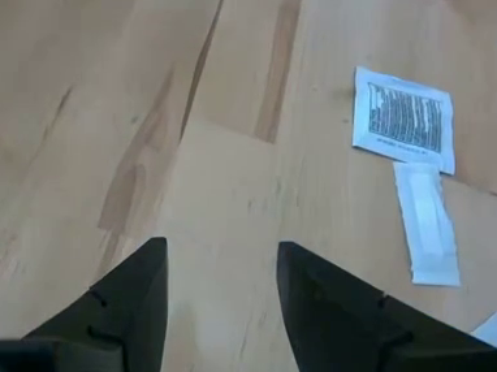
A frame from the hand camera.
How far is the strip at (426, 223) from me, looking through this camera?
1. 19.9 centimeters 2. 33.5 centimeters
1
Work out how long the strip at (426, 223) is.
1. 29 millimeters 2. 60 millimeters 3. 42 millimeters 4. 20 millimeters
2
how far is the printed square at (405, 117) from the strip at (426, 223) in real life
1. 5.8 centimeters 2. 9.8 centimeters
1
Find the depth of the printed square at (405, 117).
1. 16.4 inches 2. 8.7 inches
2
